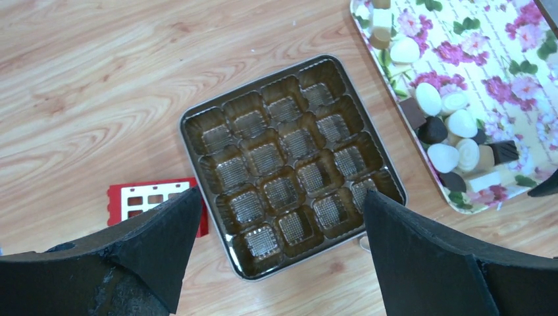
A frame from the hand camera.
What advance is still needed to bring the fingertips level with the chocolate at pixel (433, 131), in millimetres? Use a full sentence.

Along the gripper's pointing direction, the chocolate at pixel (433, 131) lies ahead of the fingertips by 148 millimetres.

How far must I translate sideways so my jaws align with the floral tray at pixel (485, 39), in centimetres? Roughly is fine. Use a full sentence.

The sideways correction needed to align the end effector with the floral tray at pixel (485, 39) is 25 centimetres to the right.

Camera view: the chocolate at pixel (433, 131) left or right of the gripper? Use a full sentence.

For alignment with the chocolate at pixel (433, 131), the direction of travel is right.

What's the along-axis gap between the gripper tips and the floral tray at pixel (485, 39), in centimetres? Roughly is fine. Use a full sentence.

Along where the gripper points, the separation between its tips and the floral tray at pixel (485, 39) is 26 centimetres.

